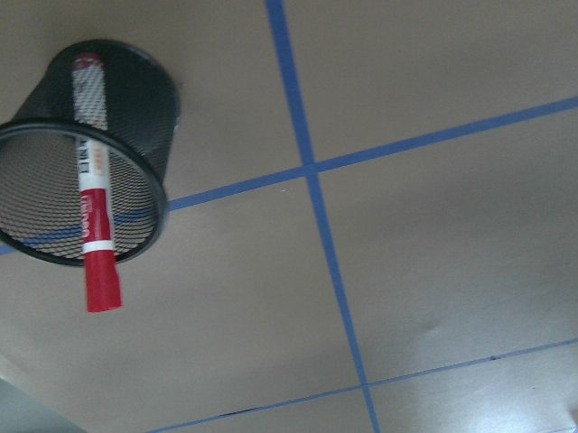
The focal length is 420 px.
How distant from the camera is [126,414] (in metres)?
0.576

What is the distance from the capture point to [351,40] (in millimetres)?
259

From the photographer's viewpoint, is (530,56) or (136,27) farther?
(530,56)

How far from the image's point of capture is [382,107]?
0.294m

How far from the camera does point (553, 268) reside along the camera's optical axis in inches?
17.56

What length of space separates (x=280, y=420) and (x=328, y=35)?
579 mm

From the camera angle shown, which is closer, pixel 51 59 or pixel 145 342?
pixel 51 59

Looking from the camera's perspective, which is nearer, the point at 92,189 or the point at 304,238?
the point at 92,189

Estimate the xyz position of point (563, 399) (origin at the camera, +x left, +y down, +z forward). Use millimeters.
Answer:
(-467, 309, 710)

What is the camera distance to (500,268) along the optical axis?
1.431 ft

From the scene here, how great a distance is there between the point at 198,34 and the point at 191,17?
10 millimetres

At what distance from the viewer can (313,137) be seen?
11.99 inches

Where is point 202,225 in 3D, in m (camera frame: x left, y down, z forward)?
(0.073, 0.006, 0.353)

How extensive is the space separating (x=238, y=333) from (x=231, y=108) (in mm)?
276

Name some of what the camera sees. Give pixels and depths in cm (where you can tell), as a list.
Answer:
- red pen [90, 208]: 21.5 cm
- black mesh cup [136, 108]

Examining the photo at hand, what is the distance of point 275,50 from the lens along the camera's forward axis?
25.9 centimetres

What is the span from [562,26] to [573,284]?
0.321 meters

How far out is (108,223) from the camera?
219 millimetres
